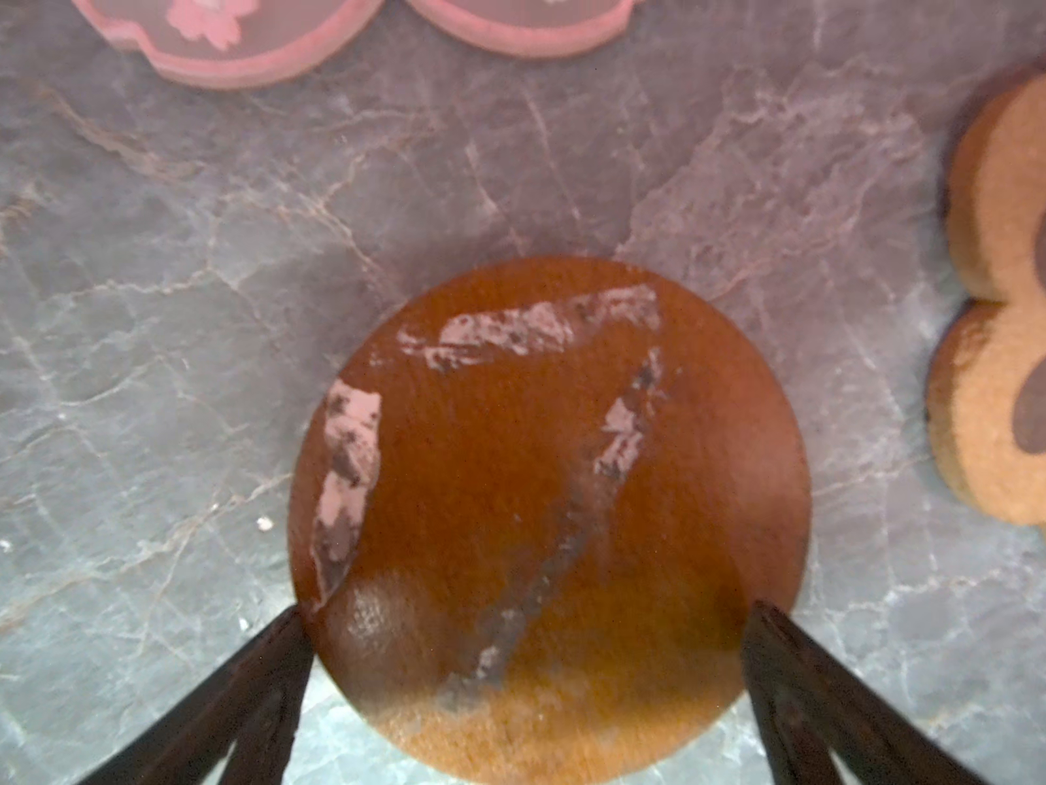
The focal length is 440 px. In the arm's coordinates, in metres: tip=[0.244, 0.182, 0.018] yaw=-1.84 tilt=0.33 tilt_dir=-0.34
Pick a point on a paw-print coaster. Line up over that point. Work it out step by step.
Paw-print coaster: pixel (1043, 385)
Where the gripper would land: (517, 632)
Offset right in the image ≈ 0.119 m
Offset up in the image ≈ 0.049 m
Image right, in the arm's axes = (cos(yaw), sin(yaw)) = (cos(-1.84), sin(-1.84)) = (-0.266, -0.964)
Image up, in the arm's axes = (-sin(yaw), cos(yaw)) = (0.964, -0.266)
Move = offset right * image right + offset up * image up = 0.119 * (-0.266, -0.964) + 0.049 * (0.964, -0.266) = (0.016, -0.128) m
New position = tip + move = (0.244, 0.182) + (0.016, -0.128) = (0.260, 0.054) m
Distance to move = sqrt(0.016^2 + (-0.128)^2) = 0.129 m
Lined up already (within 0.02 m)? 0.129 >= 0.02, so no
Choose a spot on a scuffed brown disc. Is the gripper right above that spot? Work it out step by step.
Scuffed brown disc: pixel (585, 508)
Where the gripper would land: (517, 632)
Offset right in the image ≈ 0.013 m
Offset up in the image ≈ 0.028 m
Image right, in the arm's axes = (cos(yaw), sin(yaw)) = (cos(-1.84), sin(-1.84)) = (-0.266, -0.964)
Image up, in the arm's axes = (-sin(yaw), cos(yaw)) = (0.964, -0.266)
Move = offset right * image right + offset up * image up = 0.013 * (-0.266, -0.964) + 0.028 * (0.964, -0.266) = (0.024, -0.020) m
New position = tip + move = (0.244, 0.182) + (0.024, -0.020) = (0.268, 0.162) m
Distance to move = sqrt(0.024^2 + (-0.020)^2) = 0.031 m
Lined up (within 0.02 m)? 0.031 >= 0.02, so no
